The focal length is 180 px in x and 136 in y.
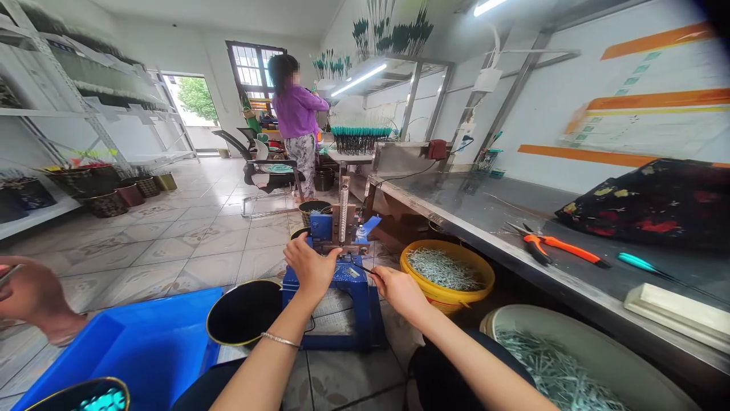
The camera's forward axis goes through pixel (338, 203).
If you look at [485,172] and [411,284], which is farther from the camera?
[485,172]

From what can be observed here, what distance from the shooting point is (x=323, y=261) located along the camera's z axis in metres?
0.33

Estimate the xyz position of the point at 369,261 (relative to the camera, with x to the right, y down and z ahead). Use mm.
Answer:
(197, 495, 1171)

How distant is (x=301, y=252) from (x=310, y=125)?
63.59 inches

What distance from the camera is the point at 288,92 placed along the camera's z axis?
135.4 cm

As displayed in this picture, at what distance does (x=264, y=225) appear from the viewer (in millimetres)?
1527

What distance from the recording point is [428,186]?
3.415 feet

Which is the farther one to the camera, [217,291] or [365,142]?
[365,142]

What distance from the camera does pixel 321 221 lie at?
40.0cm

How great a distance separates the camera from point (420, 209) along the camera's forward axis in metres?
0.57

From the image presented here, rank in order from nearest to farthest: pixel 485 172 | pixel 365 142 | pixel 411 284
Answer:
pixel 411 284 → pixel 485 172 → pixel 365 142

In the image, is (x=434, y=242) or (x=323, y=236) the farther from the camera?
(x=434, y=242)

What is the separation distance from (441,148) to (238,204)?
197.0cm

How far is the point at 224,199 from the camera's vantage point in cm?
222.4

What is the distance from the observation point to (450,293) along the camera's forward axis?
592 mm

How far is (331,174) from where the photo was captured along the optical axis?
224.1cm

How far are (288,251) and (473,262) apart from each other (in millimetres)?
790

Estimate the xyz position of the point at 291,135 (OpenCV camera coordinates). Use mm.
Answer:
(-405, -787, 1573)

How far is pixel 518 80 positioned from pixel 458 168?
521 millimetres

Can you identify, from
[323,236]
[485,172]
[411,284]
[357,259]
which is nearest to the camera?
[411,284]

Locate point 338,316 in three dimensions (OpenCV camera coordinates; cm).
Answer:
(-0.1, 66.8, 81.0)

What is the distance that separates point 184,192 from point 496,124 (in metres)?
3.25

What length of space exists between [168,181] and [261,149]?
1.91 metres
